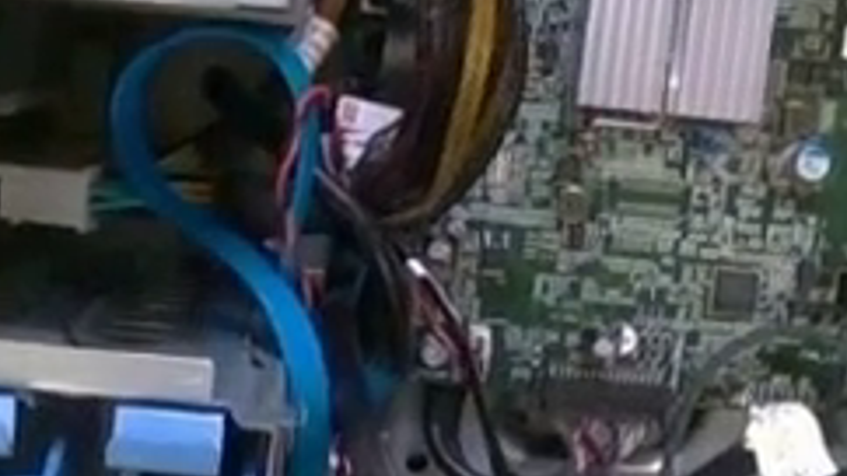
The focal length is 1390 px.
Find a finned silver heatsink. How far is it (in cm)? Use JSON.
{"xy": [680, 26], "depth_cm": 31.9}
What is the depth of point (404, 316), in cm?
26.4
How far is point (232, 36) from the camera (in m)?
0.242
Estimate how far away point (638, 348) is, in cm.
34.1
